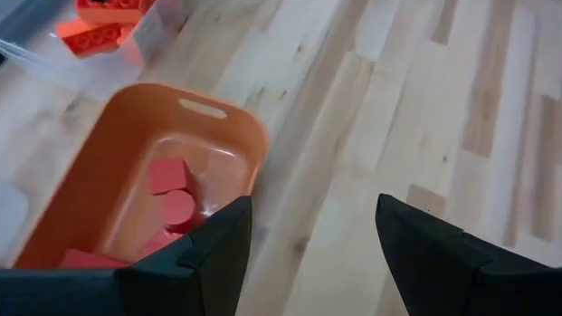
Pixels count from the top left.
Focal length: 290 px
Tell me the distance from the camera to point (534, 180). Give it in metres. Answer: Point (534, 180) has a depth from the camera of 0.361 metres.
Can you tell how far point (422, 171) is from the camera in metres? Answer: In this image, the depth of point (422, 171) is roughly 0.351 metres.
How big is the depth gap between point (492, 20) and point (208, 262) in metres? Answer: From the camera, point (492, 20) is more distant than point (208, 262) by 0.391 metres.
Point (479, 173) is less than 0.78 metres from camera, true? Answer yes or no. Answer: yes
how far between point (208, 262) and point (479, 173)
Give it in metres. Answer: Straight-line distance, point (208, 262) to point (479, 173): 0.394 metres.
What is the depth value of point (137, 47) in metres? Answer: From the look of it, point (137, 47) is 0.331 metres from the camera.
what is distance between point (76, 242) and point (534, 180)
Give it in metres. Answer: From point (76, 242) to point (534, 180) it is 0.514 metres.
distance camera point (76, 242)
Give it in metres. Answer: The z-distance from the camera to point (76, 242) is 0.258 metres.
